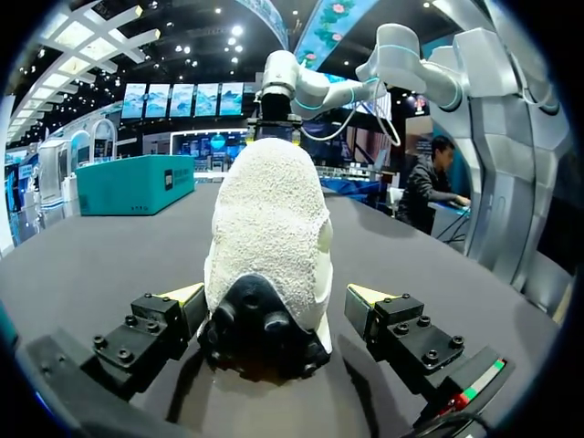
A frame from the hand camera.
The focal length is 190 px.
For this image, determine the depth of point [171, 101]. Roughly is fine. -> About 377 centimeters
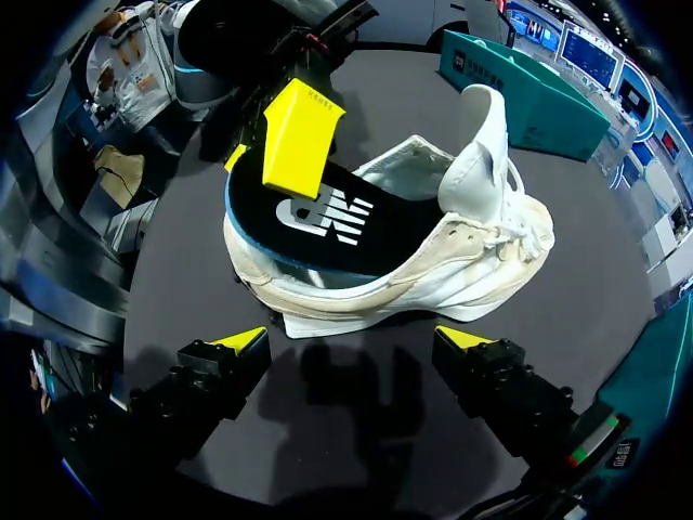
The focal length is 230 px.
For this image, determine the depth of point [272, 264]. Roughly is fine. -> About 11 centimeters
